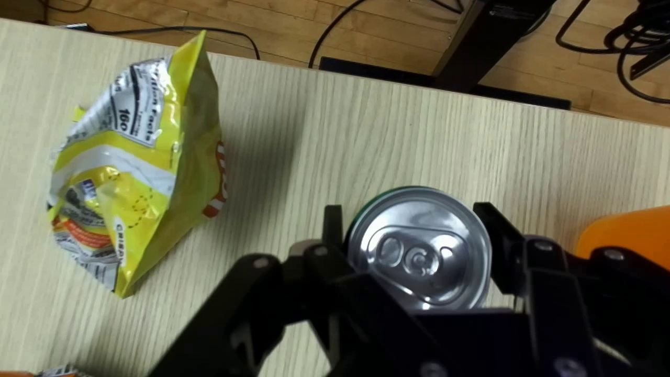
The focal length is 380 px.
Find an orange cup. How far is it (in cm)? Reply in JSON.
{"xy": [633, 235], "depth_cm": 19.5}
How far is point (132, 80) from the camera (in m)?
0.179
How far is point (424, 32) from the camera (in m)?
1.093
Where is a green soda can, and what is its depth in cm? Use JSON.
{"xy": [419, 248], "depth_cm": 13.9}
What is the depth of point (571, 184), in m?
0.261
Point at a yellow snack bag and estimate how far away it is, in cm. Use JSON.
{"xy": [139, 173], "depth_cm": 18.6}
